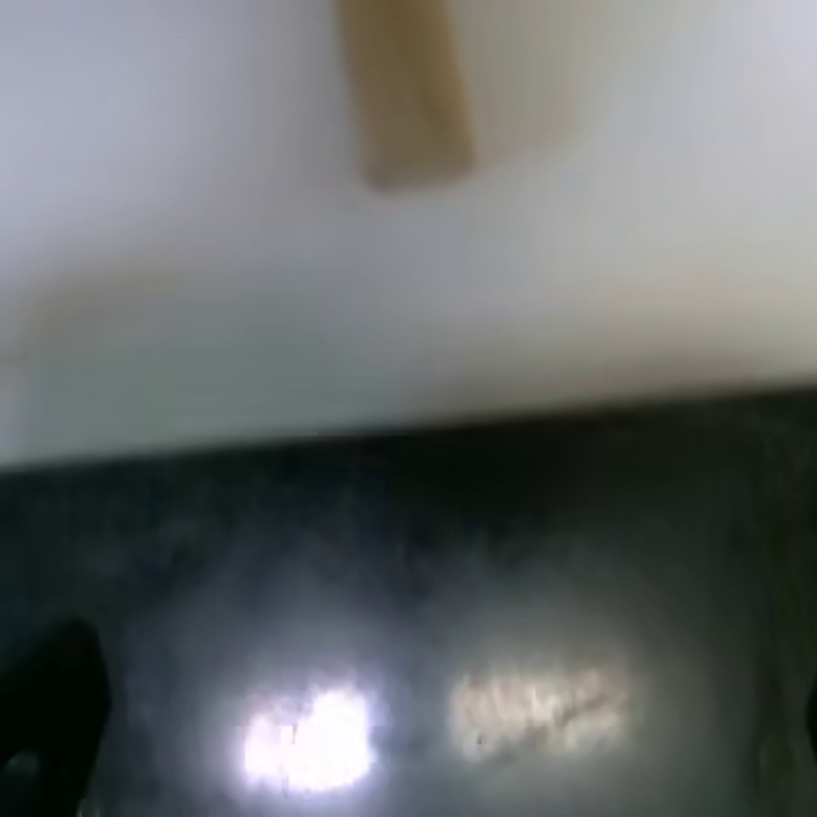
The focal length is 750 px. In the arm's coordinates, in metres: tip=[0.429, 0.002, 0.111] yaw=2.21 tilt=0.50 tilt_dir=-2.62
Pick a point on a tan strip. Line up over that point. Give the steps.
Tan strip: pixel (407, 91)
Where the gripper would land: (438, 530)
Offset right in the image ≈ -0.009 m
Offset up in the image ≈ 0.078 m
Image right, in the arm's axes = (cos(yaw), sin(yaw)) = (cos(2.21), sin(2.21)) = (-0.597, 0.803)
Image up, in the arm's axes = (-sin(yaw), cos(yaw)) = (-0.803, -0.597)
Move = offset right × image right + offset up × image up = -0.009 × (-0.597, 0.803) + 0.078 × (-0.803, -0.597) = (-0.057, -0.054) m
Goal = tip + move = (0.429, 0.002) + (-0.057, -0.054) = (0.372, -0.052) m
Distance to move = √((-0.057)² + (-0.054)²) = 0.079 m
Lined up before moving (within 0.02 m)? 0.079 ≥ 0.02, so no
